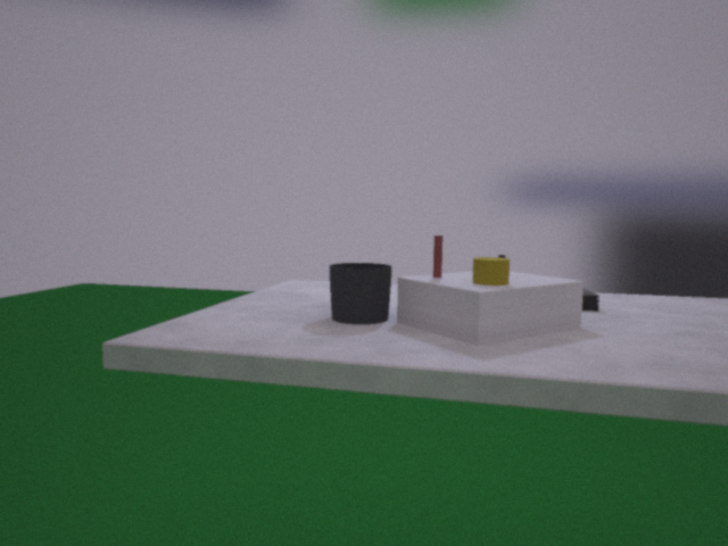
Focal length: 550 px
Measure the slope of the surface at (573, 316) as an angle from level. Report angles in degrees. 90°
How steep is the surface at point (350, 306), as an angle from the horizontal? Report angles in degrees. 86°
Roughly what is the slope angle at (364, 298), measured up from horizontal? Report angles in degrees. 87°
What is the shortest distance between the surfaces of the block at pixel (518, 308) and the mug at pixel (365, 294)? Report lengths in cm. 1 cm
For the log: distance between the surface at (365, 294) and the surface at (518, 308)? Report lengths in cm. 18 cm
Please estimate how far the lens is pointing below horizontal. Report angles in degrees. 7°
